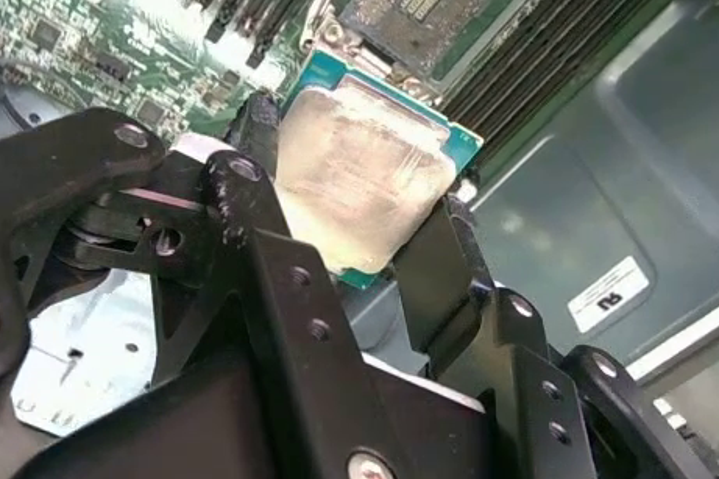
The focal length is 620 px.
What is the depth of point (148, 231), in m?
0.10
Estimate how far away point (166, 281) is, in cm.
10.9
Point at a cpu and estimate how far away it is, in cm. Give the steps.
Pixel: (362, 172)
Endpoints: (279, 132), (425, 215)
Apparent span = sqrt((425 - 279)^2 + (215 - 132)^2) = 168 px
True span ≈ 4.1 cm
Distance = focal length * true span / apparent span = 620 * 4.1 / 168 = 15.1 cm
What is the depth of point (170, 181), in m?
0.11
